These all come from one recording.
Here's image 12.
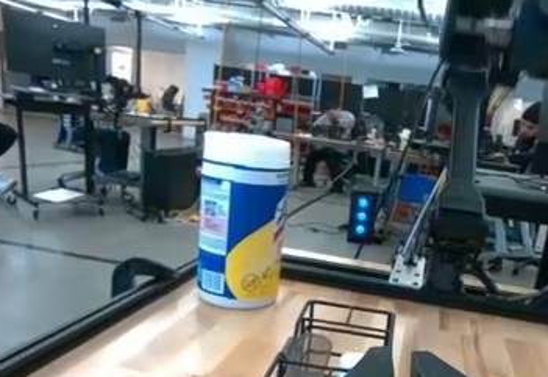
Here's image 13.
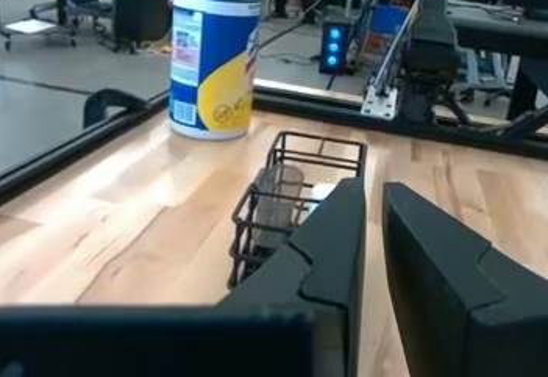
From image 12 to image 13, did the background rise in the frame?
Yes.
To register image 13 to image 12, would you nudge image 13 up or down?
Down.
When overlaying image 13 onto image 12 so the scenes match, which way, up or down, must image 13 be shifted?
Down.
